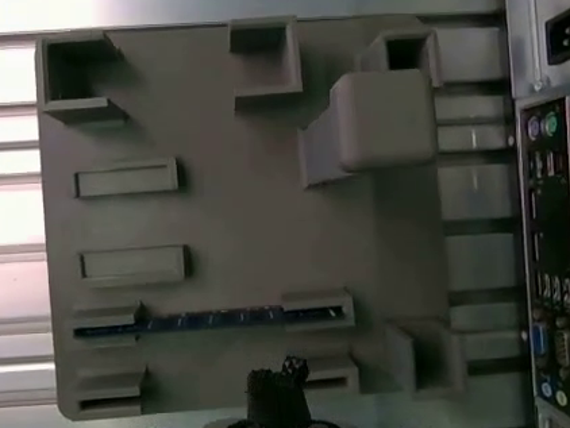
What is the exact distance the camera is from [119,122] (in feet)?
0.929

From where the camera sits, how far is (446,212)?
12.29 inches

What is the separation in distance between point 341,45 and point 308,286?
13.5 centimetres

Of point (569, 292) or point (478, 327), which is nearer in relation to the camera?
point (569, 292)

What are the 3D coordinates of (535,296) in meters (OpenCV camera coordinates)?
(0.132, 0.043, 0.297)

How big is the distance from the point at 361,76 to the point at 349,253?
0.506ft

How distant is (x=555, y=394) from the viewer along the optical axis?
11.25 inches

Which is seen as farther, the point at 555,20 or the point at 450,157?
the point at 450,157

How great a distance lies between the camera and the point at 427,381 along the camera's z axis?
0.274 m

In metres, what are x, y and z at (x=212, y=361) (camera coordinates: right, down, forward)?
(-0.039, 0.080, 0.293)

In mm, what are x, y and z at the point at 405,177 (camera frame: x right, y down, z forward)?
(66, -21, 302)

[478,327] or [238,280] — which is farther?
[478,327]

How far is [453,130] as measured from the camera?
1.023 ft

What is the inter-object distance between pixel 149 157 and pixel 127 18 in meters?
0.080

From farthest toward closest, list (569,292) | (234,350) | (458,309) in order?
1. (458,309)
2. (234,350)
3. (569,292)

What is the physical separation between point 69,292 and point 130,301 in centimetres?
3.3

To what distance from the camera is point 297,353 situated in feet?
0.977

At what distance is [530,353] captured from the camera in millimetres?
316

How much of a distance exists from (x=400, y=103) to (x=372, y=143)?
1.5cm

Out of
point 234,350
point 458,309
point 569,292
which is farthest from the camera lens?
point 458,309

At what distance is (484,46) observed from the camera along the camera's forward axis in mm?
311

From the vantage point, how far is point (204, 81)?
11.31 inches

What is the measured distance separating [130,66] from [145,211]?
8.0 cm
